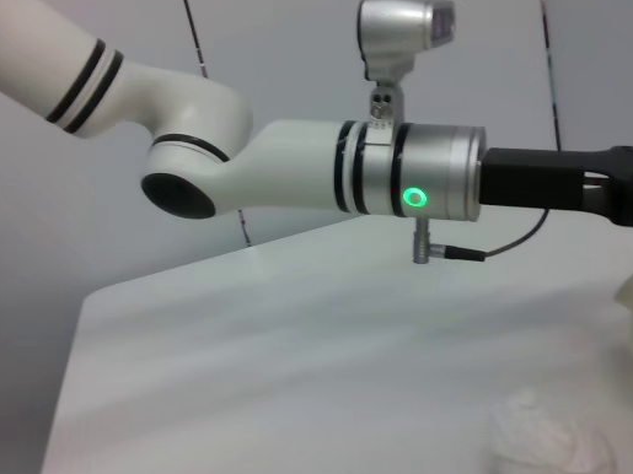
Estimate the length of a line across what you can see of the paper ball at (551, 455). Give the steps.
True span ≈ 5.9 cm
Endpoints: (492, 455), (612, 455)
Apparent span = 612 − 492 = 120 px
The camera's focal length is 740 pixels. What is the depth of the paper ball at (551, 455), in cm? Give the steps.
Distance from the camera = focal length × true span / apparent span = 740 × 5.9 / 120 = 36.4 cm
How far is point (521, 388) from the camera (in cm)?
46.9
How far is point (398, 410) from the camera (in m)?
0.47
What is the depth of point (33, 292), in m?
0.84
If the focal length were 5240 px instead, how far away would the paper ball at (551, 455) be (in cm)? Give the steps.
Distance from the camera = focal length × true span / apparent span = 5240 × 5.9 / 120 = 257.6 cm
